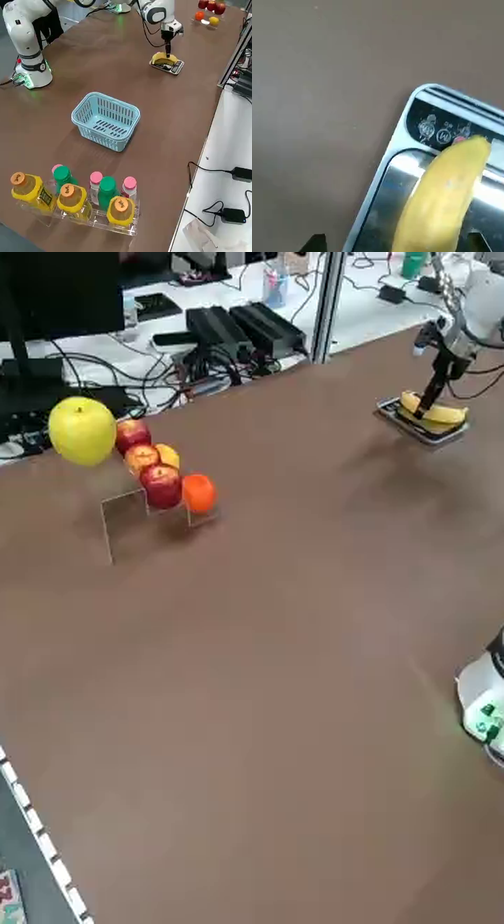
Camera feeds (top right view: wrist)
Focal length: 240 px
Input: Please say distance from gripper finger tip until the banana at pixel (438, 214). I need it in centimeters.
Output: around 3 cm
